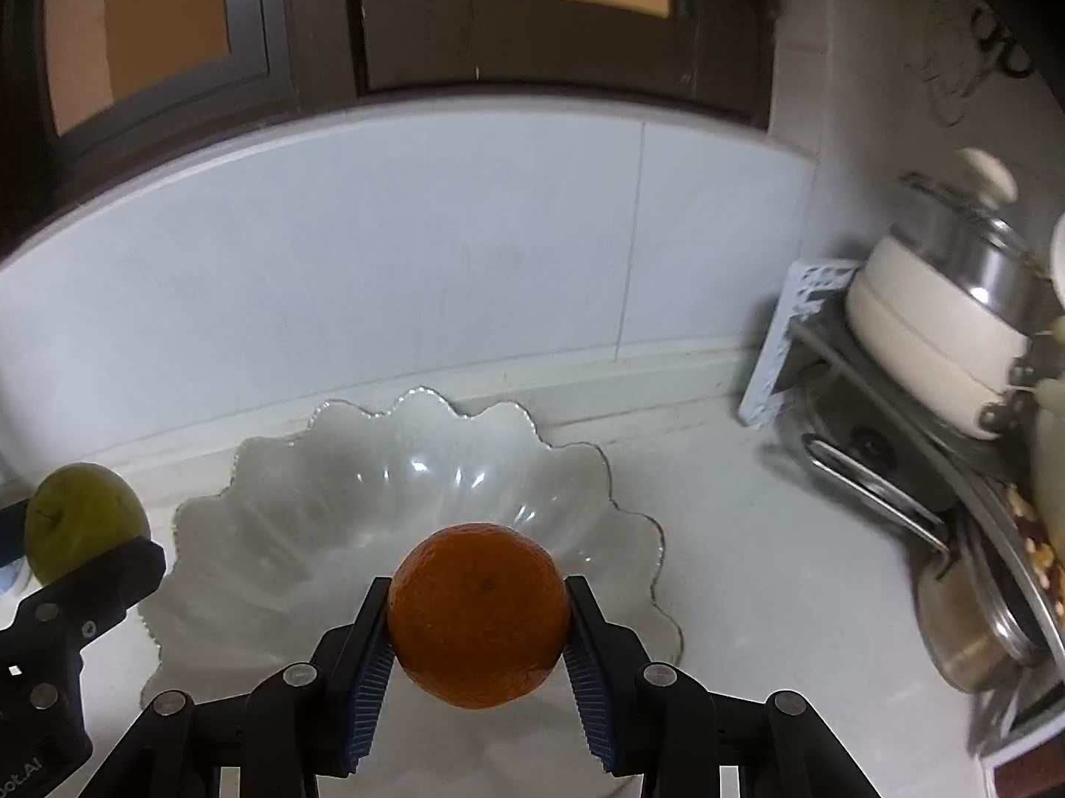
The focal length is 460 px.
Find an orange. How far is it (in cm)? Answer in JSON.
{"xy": [477, 599], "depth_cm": 9.3}
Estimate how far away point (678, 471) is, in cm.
34.4
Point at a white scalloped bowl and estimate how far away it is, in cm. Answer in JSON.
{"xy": [321, 512], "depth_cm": 29.8}
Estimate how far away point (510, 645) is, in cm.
8.9
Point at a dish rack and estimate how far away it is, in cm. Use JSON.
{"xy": [807, 291], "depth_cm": 26.0}
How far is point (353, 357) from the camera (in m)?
0.310
